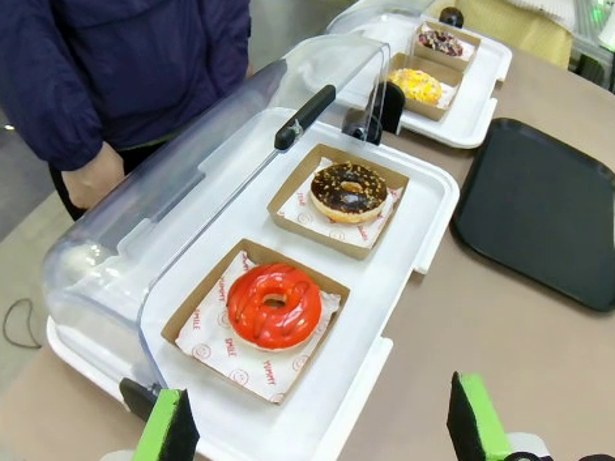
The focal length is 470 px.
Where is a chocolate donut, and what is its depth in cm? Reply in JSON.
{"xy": [350, 192], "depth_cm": 56.5}
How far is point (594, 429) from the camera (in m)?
0.417
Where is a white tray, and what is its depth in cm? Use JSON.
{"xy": [282, 447], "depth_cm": 39.7}
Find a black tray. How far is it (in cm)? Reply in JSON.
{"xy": [541, 205], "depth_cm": 61.8}
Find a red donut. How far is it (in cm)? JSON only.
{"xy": [274, 306], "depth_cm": 46.3}
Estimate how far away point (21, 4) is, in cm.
37.5
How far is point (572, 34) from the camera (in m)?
1.428
